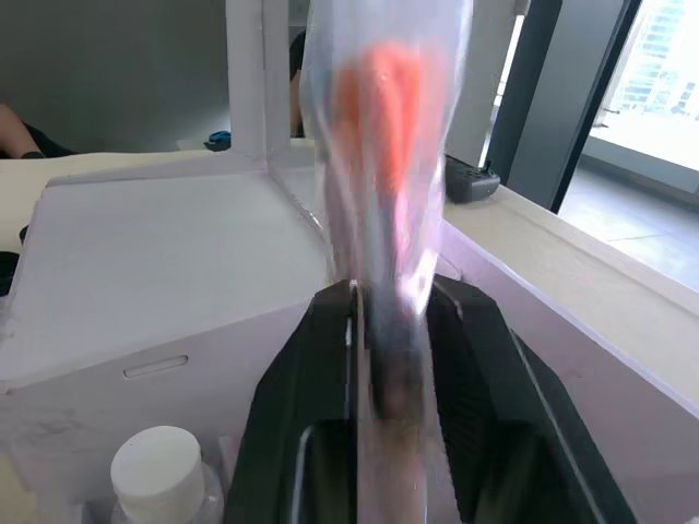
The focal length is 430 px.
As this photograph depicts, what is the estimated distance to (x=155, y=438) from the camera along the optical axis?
11.9 cm

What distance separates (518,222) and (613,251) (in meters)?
0.11

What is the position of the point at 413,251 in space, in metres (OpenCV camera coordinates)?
(0.011, -0.001, 0.079)

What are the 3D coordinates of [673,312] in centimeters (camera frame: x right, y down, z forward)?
(30.8, 5.3, 40.6)

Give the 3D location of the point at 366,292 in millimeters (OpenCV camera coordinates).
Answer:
(3, 6, 80)

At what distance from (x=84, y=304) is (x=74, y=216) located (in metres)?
0.07

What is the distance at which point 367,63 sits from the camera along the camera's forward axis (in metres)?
0.08

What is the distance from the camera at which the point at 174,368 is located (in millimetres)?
131

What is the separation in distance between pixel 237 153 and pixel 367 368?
21.8 centimetres

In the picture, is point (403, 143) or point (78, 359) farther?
point (78, 359)

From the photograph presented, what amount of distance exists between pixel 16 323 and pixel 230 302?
0.07 m

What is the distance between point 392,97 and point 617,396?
12.9 cm

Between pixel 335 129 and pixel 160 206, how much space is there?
16.5cm

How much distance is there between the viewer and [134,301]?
0.514 ft

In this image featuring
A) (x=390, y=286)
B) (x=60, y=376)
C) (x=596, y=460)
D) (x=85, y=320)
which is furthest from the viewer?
(x=85, y=320)

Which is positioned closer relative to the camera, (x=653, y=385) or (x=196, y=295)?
(x=653, y=385)

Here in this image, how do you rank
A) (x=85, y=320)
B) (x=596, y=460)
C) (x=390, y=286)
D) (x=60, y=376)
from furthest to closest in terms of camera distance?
(x=85, y=320) → (x=60, y=376) → (x=390, y=286) → (x=596, y=460)

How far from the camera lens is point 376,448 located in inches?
3.26

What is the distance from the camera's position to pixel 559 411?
0.06 m

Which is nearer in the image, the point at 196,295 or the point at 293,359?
the point at 293,359

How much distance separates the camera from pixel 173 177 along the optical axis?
0.832ft

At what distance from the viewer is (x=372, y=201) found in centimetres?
8.2

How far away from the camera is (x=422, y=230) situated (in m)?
0.08
